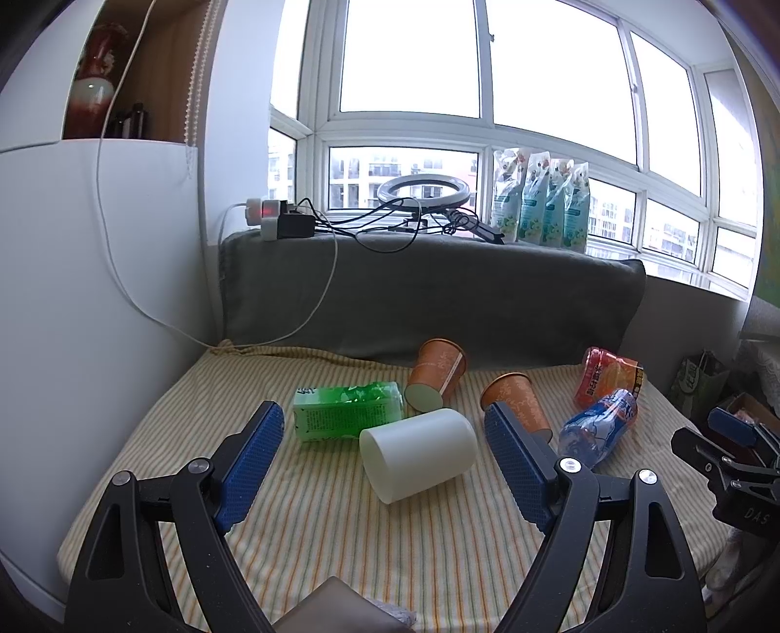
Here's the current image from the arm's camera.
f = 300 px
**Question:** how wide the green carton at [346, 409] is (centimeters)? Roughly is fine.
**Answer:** ~6 centimeters

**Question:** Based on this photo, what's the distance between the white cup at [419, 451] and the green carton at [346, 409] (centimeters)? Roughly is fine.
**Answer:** ~10 centimeters

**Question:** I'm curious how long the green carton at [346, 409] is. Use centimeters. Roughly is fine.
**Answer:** ~12 centimeters

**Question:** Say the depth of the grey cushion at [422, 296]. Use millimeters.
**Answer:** ~487 millimeters

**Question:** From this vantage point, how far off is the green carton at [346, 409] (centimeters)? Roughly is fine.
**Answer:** ~30 centimeters

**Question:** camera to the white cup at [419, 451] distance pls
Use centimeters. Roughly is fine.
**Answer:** ~23 centimeters

